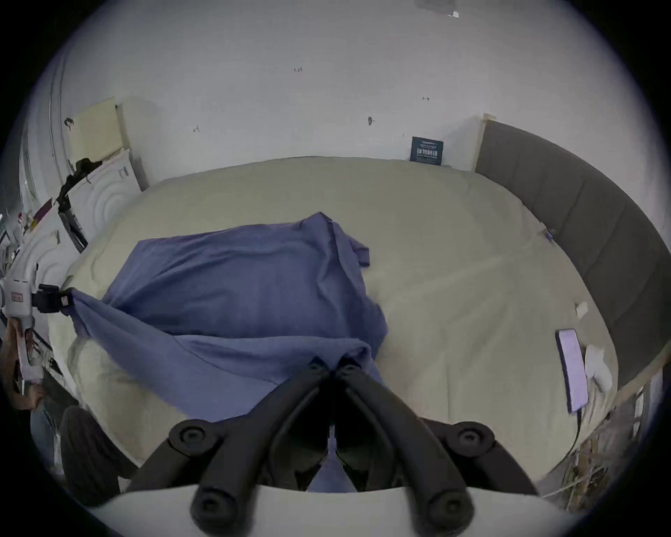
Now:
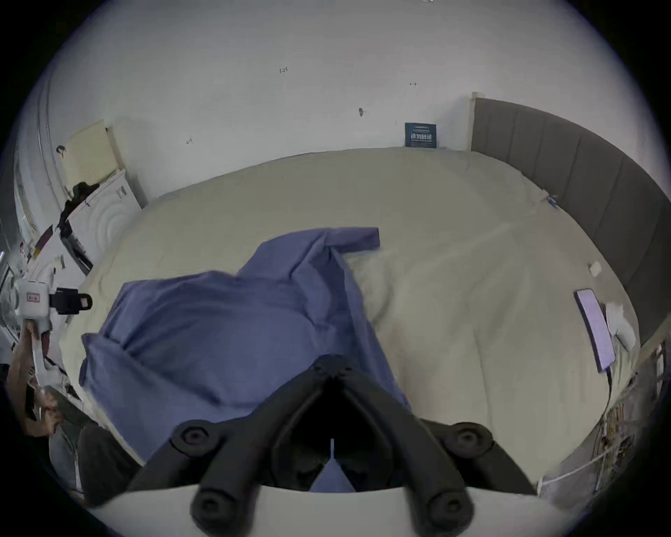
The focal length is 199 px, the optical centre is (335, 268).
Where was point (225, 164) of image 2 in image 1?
[229, 156]
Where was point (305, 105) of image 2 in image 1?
[315, 107]
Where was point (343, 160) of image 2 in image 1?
[346, 168]
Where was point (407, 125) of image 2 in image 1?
[414, 139]
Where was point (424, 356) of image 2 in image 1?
[398, 379]
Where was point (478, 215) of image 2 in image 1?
[471, 243]
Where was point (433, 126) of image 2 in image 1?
[440, 143]
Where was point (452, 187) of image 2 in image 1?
[450, 210]
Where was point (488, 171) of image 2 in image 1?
[488, 196]
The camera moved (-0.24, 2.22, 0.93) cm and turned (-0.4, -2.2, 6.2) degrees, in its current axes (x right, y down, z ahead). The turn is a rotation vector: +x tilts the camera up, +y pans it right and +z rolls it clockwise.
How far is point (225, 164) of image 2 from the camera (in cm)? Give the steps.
Same point in image 1: (229, 156)
Lens distortion: too large to triangulate
Depth ≈ 94.2 cm
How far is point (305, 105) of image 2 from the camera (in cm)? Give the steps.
Same point in image 1: (315, 107)
Lens distortion: too large to triangulate
Depth ≈ 75.2 cm
